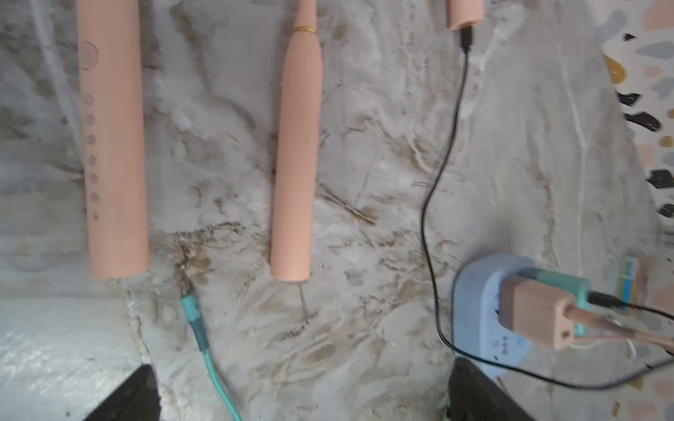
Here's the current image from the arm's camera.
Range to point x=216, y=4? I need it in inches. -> approximately 6.4 in
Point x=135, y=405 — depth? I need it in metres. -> approximately 0.077 m
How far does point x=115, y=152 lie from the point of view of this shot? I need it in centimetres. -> approximately 12.5 cm
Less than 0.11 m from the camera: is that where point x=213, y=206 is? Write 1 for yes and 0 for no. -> 0
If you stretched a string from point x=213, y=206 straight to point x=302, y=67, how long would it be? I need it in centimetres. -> approximately 9.0 cm
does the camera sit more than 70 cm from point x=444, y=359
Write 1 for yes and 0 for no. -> 0
